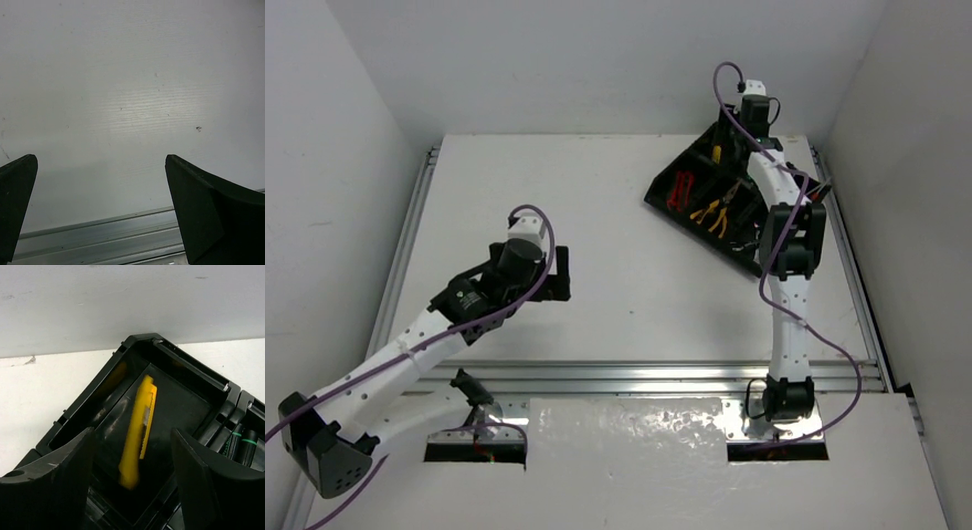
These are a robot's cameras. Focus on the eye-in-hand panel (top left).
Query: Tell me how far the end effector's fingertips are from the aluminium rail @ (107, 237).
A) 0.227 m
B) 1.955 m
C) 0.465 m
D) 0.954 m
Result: A
